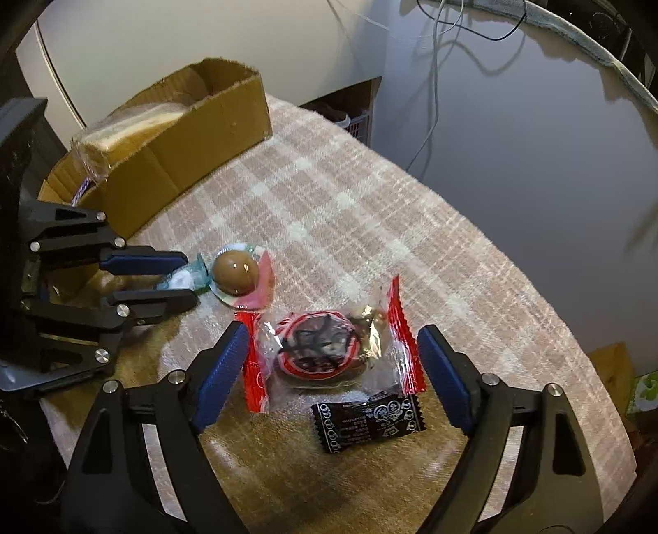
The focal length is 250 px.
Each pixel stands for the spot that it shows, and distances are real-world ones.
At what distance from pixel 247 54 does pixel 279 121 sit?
236 mm

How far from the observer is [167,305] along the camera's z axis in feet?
0.387

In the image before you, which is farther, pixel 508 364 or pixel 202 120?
pixel 202 120

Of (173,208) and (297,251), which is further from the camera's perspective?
(173,208)

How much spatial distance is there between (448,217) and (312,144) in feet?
0.397

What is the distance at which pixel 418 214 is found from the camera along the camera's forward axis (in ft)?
0.523

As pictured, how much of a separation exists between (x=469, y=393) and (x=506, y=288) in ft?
0.341

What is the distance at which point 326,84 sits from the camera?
0.451 metres

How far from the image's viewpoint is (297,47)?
338 mm

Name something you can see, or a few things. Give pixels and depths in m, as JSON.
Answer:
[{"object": "open cardboard box", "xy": [197, 136], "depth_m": 0.151}, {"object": "small black packet", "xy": [367, 421], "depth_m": 0.100}, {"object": "brown chocolate egg", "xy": [235, 272], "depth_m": 0.132}]

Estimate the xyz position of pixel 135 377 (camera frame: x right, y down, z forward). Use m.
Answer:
(-0.127, 0.077, 0.115)

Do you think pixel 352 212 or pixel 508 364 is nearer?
pixel 508 364

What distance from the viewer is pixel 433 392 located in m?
0.112

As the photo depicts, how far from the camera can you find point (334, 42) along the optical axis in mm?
370

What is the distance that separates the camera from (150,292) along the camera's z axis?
0.363 feet

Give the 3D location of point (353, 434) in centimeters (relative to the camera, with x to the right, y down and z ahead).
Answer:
(1.0, 8.2, 9.8)

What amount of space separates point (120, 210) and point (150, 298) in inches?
3.51

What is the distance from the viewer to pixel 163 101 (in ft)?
0.713
